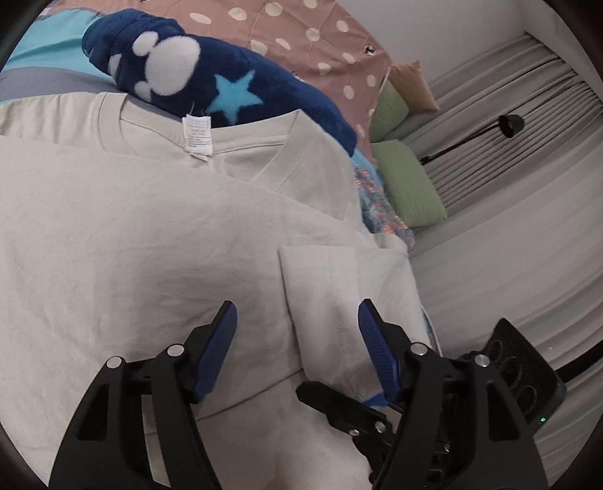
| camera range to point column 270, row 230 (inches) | 7 |
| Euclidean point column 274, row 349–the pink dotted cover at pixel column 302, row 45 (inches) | 38 |
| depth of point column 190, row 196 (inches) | 5 |
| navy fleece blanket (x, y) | column 211, row 83 |
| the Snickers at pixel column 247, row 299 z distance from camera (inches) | no Snickers in view |
